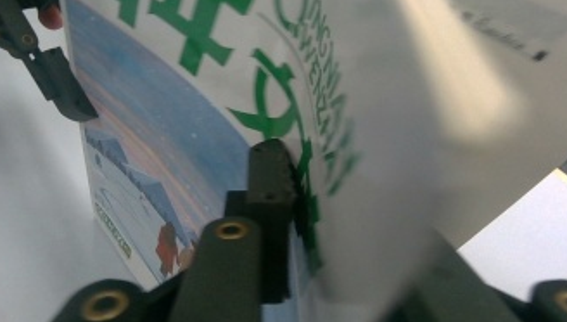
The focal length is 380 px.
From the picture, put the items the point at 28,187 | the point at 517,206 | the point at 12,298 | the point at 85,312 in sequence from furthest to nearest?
the point at 517,206 > the point at 28,187 > the point at 12,298 > the point at 85,312

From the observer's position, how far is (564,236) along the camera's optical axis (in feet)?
1.208

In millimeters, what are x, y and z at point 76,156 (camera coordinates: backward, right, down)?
(-315, -179, -4)

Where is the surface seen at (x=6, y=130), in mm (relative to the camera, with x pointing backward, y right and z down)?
(-318, -246, -27)

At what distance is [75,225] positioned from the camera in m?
0.277

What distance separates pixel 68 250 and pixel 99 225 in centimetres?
2.6

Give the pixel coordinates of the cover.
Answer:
(184, 104)

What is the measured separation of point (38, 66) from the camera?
0.190m

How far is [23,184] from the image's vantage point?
11.42 inches

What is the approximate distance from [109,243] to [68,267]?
3.1cm

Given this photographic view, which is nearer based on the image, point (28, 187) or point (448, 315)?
point (448, 315)

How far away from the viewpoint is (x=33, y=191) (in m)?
0.288

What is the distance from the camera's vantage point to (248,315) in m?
0.052

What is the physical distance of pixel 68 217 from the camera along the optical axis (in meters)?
0.281

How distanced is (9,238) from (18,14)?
166 mm

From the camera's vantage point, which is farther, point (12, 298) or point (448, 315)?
point (12, 298)

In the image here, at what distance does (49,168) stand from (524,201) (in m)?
0.444

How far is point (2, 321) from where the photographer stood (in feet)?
0.757
